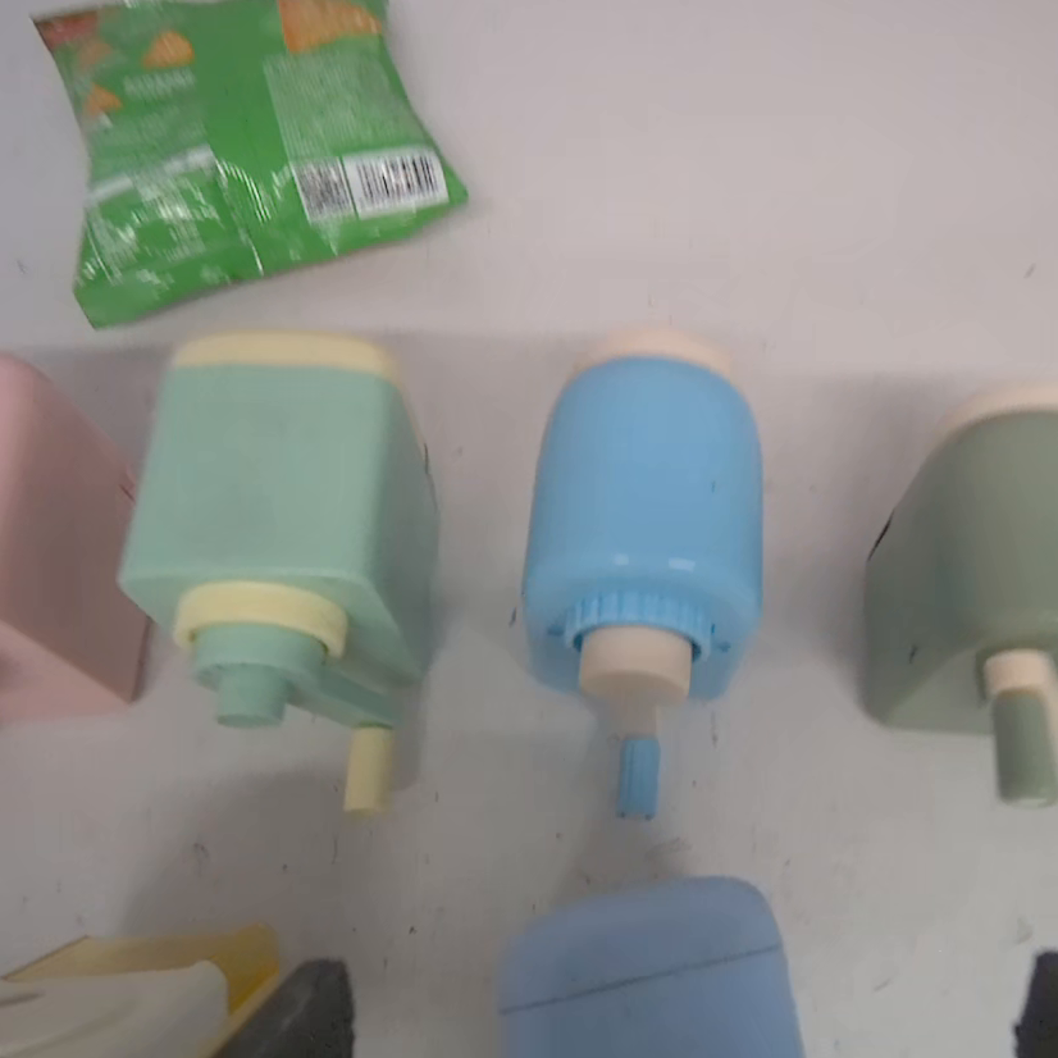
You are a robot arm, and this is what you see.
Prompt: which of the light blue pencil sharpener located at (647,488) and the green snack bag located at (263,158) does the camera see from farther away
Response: Between the light blue pencil sharpener located at (647,488) and the green snack bag located at (263,158), the object deeper in the scene is the green snack bag.

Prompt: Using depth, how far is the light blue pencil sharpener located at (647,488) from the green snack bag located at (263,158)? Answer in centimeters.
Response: Going straight from the light blue pencil sharpener located at (647,488) to the green snack bag located at (263,158) covers 19.1 centimeters.

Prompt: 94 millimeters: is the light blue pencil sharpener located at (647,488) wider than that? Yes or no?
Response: No.

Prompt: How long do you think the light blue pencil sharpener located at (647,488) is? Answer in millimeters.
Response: Along its longest axis, the light blue pencil sharpener located at (647,488) measures 117 millimeters.

